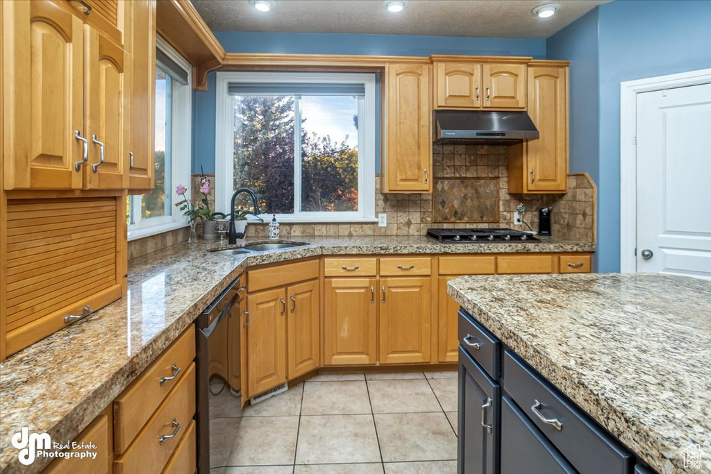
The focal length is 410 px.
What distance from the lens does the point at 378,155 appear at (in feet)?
11.4

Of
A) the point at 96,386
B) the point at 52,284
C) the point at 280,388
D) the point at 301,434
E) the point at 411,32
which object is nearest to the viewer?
the point at 96,386

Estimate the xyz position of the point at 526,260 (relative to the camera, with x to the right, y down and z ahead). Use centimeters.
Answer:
(124, 17, 295)

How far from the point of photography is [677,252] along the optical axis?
2.72 meters

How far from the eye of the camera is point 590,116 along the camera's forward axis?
3023 millimetres

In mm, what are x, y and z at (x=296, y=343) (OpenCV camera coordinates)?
(-392, 701, 2682)

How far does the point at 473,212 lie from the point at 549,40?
1.63 metres

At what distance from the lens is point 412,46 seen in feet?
11.3

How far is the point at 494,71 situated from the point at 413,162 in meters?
0.96

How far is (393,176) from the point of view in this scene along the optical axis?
3.19 metres

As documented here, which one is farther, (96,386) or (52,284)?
(52,284)

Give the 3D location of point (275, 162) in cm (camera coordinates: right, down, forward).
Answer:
(-68, -63, 347)

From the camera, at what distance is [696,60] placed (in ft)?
8.59

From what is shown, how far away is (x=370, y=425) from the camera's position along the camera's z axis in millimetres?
2258

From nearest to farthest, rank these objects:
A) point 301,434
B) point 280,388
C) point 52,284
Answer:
point 52,284
point 301,434
point 280,388

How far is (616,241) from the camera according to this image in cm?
292

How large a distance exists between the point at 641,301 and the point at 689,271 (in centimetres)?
190

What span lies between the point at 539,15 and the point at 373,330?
8.76ft

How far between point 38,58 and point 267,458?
183cm

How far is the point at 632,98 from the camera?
9.29ft

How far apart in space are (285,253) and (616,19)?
9.25ft

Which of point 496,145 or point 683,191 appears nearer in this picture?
point 683,191

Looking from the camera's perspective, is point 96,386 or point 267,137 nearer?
point 96,386
